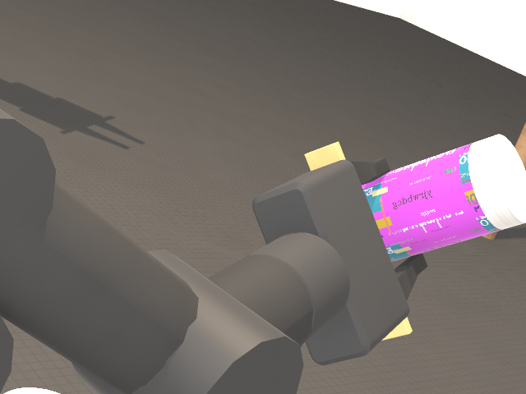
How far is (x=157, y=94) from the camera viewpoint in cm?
158.4

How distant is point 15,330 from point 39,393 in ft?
0.440

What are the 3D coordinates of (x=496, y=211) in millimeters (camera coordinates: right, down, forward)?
(136, 8, 572)

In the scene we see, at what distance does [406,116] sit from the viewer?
218.5 centimetres

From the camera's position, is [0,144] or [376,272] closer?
[0,144]

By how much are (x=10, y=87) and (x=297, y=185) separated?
3.005ft

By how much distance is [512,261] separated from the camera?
1.400m

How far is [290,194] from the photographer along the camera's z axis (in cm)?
51.0

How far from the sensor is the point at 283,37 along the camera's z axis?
8.752 ft

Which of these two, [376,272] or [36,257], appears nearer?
[36,257]

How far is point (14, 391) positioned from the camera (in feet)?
2.024

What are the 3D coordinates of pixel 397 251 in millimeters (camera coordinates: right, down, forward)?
(84, 34, 614)

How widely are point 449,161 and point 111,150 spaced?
2.344 feet

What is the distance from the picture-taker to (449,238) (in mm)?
597

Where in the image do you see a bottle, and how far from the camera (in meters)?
(449, 198), 0.580 meters

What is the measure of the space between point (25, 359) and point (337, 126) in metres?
1.189

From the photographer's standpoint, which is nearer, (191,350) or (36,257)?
(36,257)

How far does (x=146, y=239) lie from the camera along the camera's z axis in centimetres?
100.6
